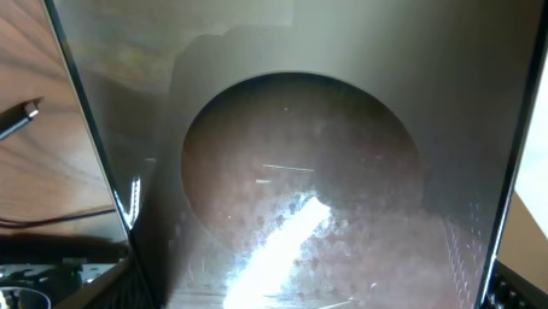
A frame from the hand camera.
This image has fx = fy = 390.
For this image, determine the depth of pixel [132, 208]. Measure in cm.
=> around 8.8 cm
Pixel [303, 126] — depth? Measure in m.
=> around 0.075 m
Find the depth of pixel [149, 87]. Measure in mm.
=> around 78 mm
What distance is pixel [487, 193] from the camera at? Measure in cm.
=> around 7.4 cm
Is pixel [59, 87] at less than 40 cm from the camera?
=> yep
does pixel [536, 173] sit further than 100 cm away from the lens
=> nope
